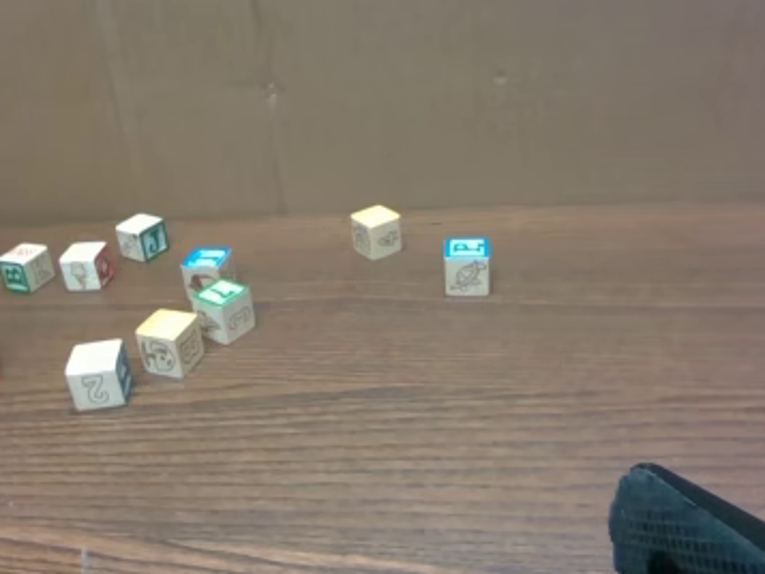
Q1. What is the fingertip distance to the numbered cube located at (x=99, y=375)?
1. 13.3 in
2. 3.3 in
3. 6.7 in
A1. 1. 13.3 in

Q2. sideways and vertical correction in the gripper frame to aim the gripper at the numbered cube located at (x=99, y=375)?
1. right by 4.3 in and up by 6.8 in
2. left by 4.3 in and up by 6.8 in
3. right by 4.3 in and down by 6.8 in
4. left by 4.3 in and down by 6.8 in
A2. 4. left by 4.3 in and down by 6.8 in

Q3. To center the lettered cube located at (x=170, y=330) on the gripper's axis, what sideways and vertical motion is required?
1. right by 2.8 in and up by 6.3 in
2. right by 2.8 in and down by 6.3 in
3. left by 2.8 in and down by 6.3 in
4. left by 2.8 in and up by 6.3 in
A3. 3. left by 2.8 in and down by 6.3 in

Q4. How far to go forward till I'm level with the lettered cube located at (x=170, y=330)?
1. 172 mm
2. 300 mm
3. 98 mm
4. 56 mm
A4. 2. 300 mm

